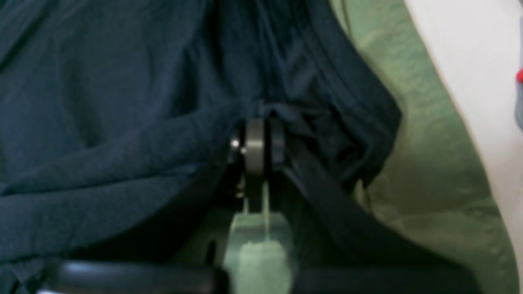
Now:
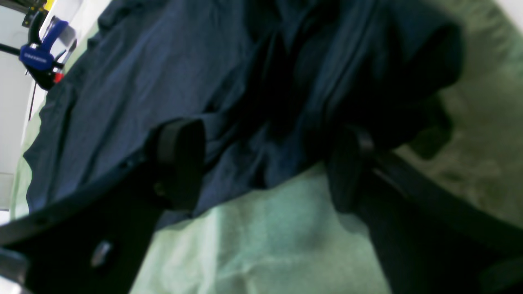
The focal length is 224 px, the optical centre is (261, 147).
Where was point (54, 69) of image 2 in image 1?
out of view
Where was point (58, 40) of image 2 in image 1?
out of view
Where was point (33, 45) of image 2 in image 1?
out of view
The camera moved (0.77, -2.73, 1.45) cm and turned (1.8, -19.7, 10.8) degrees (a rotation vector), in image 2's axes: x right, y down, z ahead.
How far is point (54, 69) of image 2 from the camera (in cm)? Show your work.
Same point in image 1: out of view, so can't triangulate
Depth ≈ 46.9 cm
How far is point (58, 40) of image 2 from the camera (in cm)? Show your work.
Same point in image 1: out of view, so can't triangulate
Depth ≈ 49.9 cm
